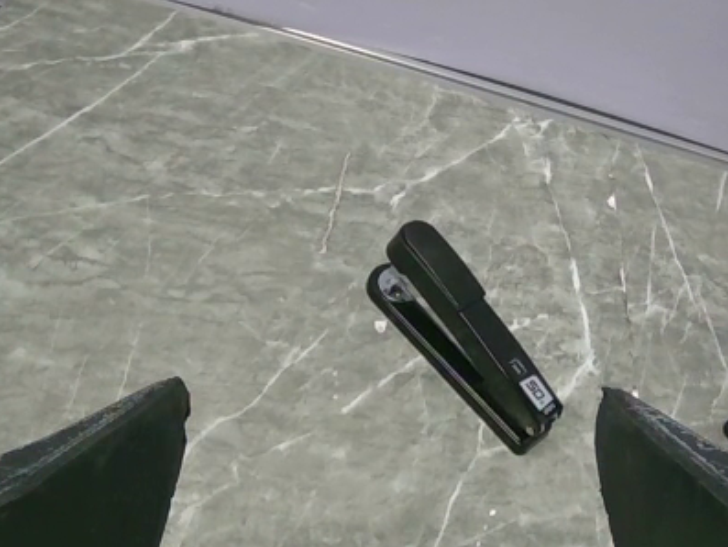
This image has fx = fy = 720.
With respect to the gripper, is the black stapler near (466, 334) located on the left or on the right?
Looks like right.
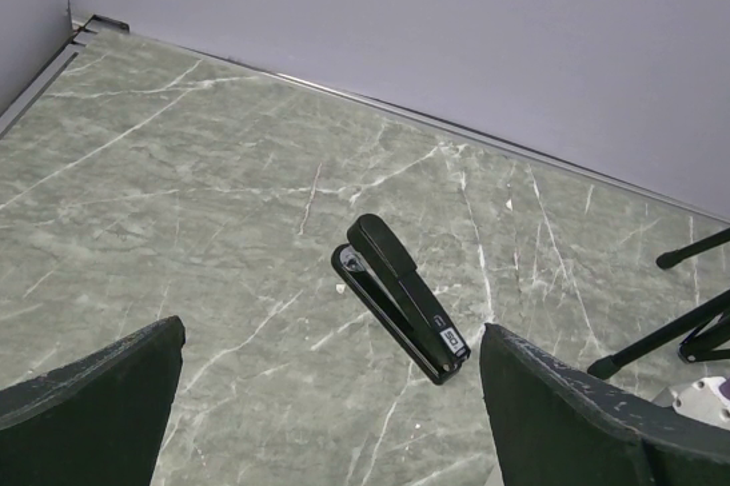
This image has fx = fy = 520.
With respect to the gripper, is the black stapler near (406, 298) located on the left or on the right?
Looks like right.
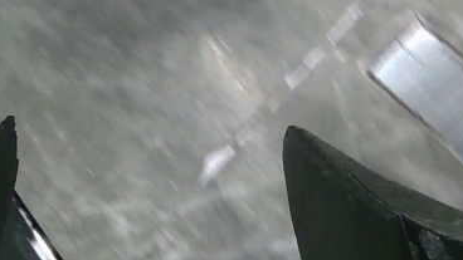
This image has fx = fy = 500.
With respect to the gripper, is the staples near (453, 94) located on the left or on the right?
Looks like right.
